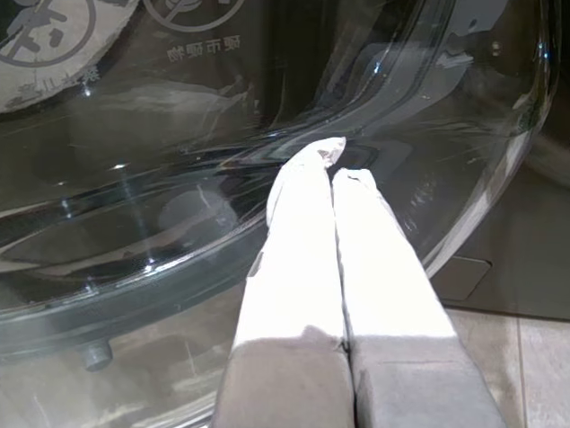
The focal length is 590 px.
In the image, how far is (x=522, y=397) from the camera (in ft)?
2.44

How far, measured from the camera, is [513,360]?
773mm

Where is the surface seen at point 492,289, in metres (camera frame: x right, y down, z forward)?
(0.256, 0.095, 0.729)

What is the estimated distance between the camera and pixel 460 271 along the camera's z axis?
2.291ft

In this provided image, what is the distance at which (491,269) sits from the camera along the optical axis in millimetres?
689

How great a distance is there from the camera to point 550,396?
74.7cm

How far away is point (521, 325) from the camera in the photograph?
0.80 meters

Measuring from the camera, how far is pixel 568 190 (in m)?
0.56

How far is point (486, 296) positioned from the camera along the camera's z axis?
0.74m

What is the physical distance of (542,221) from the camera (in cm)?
60.3
